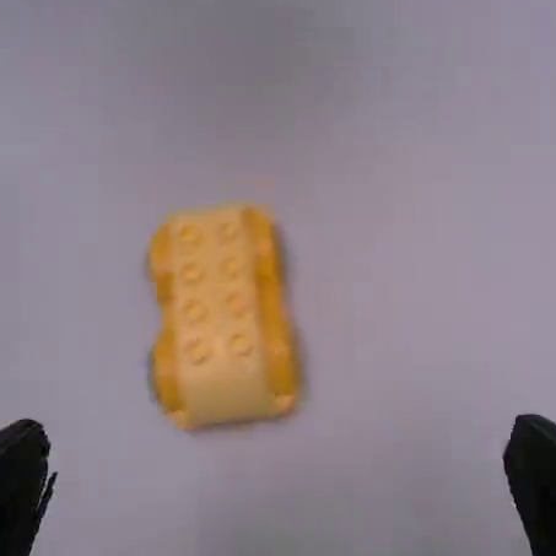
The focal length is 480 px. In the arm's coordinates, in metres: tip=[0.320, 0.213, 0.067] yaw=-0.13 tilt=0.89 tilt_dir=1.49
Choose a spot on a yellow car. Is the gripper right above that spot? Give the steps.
Yellow car: at (220, 317)
Spot straight below the gripper: (299, 469)
Gap right in the picture ~ -0.027 m
Gap up in the picture ~ 0.052 m
Picture right, in the arm's axes = (cos(yaw), sin(yaw)) = (cos(-0.13), sin(-0.13)) = (0.992, -0.130)
Picture up, in the arm's axes = (-sin(yaw), cos(yaw)) = (0.130, 0.992)
Move = gap right * picture right + gap up * picture up = -0.027 * (0.992, -0.130) + 0.052 * (0.130, 0.992) = (-0.020, 0.055) m
New position = tip + move = (0.320, 0.213) + (-0.020, 0.055) = (0.300, 0.268) m
Length of the move = sqrt((-0.020)**2 + 0.055**2) = 0.059 m
Lined up (within 0.02 m)? 0.059 >= 0.02, so no
